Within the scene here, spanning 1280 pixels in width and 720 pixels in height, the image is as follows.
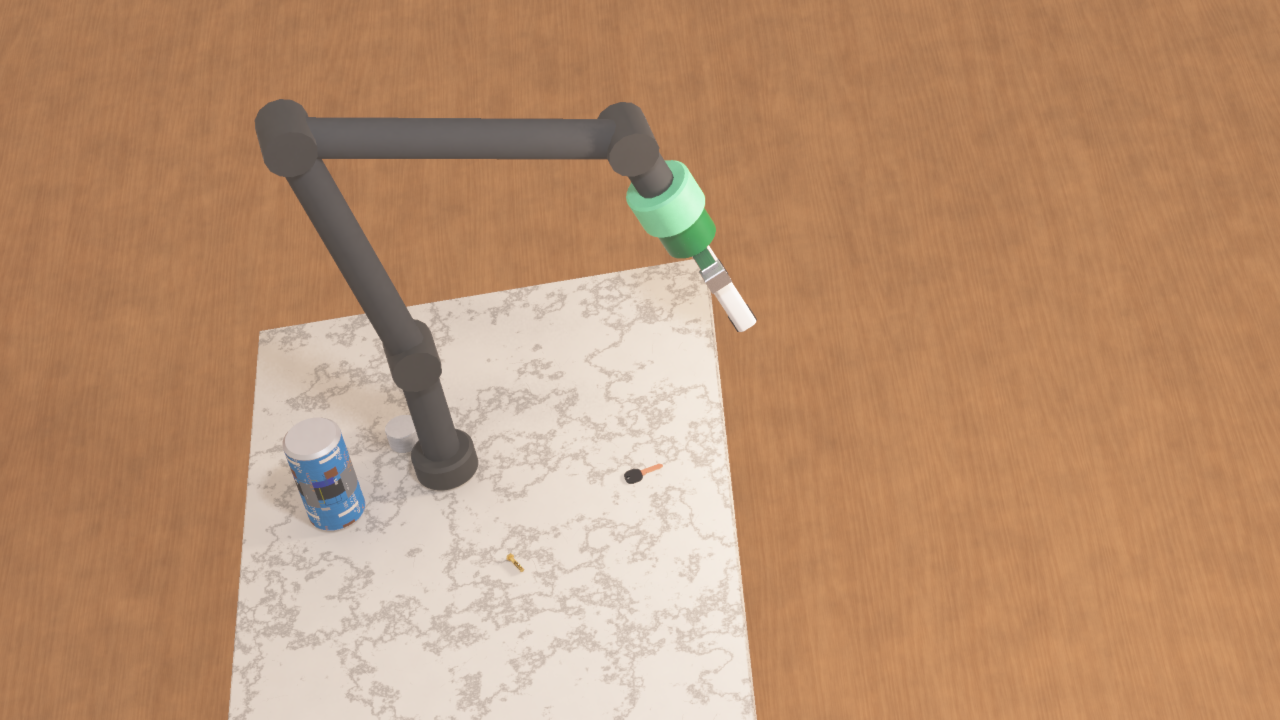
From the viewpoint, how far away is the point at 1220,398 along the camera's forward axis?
397.8 centimetres

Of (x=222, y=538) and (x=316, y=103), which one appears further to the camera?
(x=316, y=103)

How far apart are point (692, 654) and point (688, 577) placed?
0.356ft

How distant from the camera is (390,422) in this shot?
3.088 meters

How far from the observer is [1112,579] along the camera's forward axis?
3759 mm

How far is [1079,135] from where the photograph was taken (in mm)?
4476

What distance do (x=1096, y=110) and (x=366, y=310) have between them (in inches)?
78.86

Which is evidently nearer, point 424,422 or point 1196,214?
point 424,422

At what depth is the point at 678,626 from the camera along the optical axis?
110.91 inches

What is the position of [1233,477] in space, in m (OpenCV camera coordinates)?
(0.854, 0.169, 3.859)

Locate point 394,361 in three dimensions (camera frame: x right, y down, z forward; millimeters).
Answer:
(-265, 2, 2899)

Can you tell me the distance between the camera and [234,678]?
9.424 ft

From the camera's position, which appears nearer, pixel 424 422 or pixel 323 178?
pixel 323 178

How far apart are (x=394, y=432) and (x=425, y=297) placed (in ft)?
4.604

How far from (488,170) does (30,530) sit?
3.376 ft

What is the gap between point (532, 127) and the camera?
9.112ft

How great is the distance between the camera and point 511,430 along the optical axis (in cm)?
307.9
